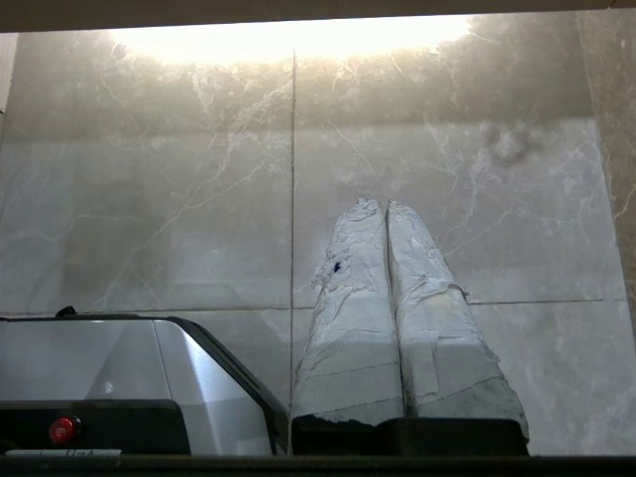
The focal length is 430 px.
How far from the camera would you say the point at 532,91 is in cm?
79.5

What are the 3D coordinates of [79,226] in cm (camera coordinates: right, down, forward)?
(-45.1, -2.3, 84.1)

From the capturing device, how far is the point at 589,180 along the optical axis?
731 millimetres

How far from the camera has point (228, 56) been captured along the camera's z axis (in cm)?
89.5

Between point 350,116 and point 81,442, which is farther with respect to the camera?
point 350,116

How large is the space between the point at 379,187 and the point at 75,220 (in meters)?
0.583

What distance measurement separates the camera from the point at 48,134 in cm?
89.8

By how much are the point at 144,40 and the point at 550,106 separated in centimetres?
83.9

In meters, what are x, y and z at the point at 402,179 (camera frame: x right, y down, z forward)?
(0.158, -0.110, 0.786)

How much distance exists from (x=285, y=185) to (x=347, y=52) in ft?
1.014

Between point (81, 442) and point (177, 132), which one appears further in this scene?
point (177, 132)

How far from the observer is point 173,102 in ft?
2.898

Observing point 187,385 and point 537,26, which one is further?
point 537,26

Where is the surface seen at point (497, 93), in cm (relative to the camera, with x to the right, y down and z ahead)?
(34.9, -28.3, 80.5)

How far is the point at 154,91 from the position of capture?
0.895 meters

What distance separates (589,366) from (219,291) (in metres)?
0.634

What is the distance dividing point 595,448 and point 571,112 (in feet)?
1.913

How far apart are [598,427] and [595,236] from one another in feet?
1.024

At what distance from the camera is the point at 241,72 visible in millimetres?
883

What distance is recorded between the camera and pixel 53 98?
0.918m

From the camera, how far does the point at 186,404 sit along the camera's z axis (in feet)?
1.625
